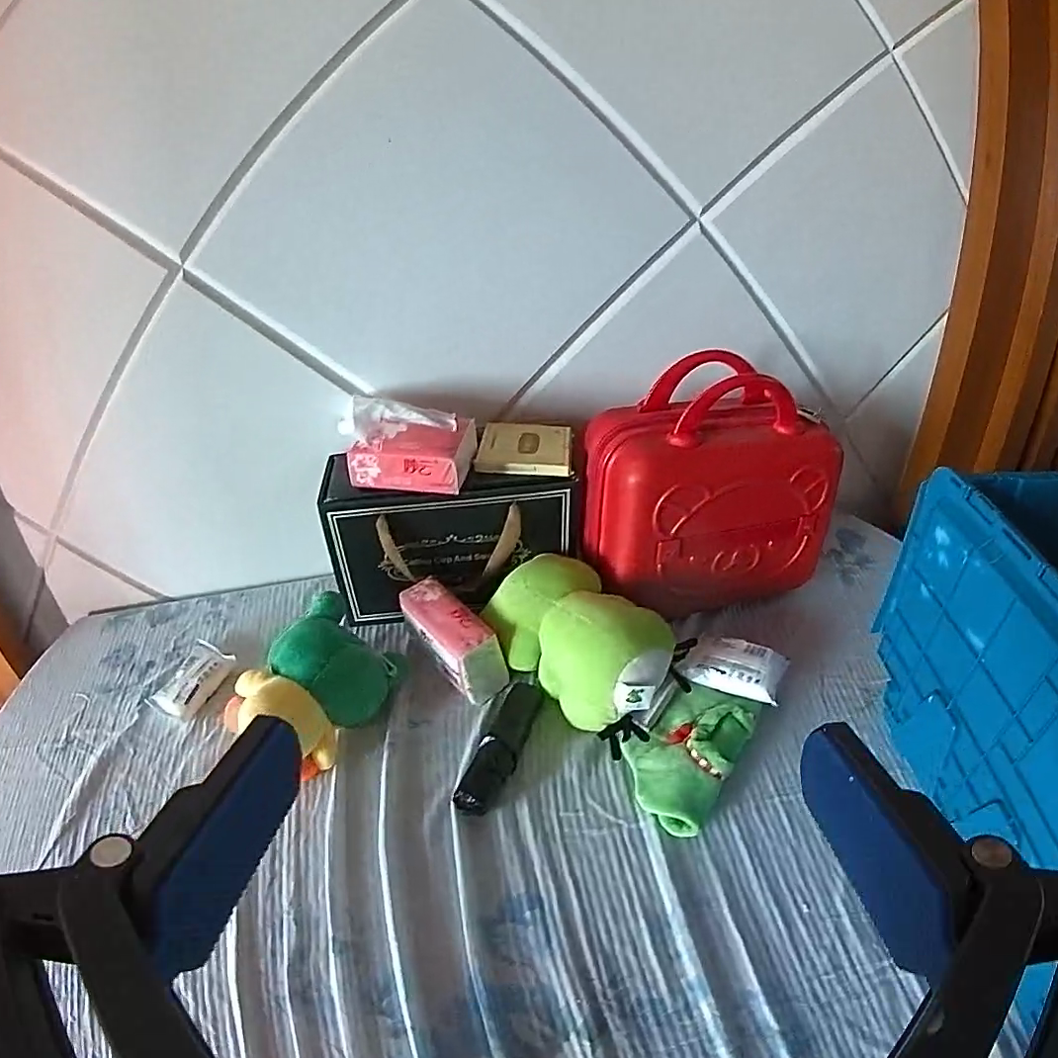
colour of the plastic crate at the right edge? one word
blue
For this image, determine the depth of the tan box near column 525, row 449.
26.2 inches.
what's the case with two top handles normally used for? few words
carrying and storing belongings
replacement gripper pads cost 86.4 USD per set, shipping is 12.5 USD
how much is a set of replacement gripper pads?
A set of replacement gripper pads costs 86.4 USD.
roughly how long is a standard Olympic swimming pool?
An Olympic swimming pool is 50 metres long.
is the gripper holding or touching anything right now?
No, the jaws are open and there's nothing between them.
